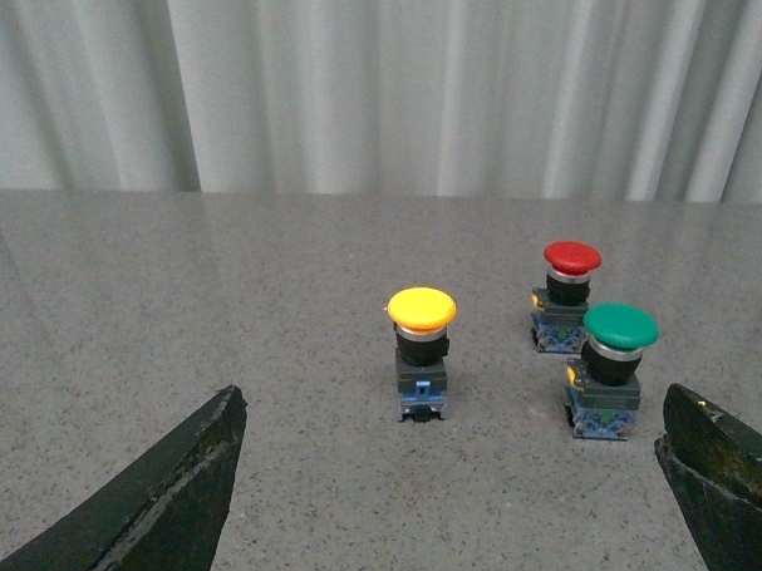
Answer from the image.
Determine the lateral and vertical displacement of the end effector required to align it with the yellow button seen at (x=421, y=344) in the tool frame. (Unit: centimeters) right 0.3 cm, down 10.1 cm
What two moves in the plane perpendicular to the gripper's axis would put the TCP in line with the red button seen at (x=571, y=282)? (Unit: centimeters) right 10.8 cm, down 9.8 cm
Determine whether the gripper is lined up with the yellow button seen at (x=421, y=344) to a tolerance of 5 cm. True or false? false
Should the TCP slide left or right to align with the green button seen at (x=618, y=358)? right
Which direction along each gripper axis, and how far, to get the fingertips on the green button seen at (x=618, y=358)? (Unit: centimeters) right 10.5 cm, down 9.3 cm, forward 13.0 cm
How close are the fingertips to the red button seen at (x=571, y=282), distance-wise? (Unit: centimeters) approx. 26.4 cm
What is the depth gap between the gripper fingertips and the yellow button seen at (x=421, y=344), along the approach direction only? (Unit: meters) approx. 0.154 m
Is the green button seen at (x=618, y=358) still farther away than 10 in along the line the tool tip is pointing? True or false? false
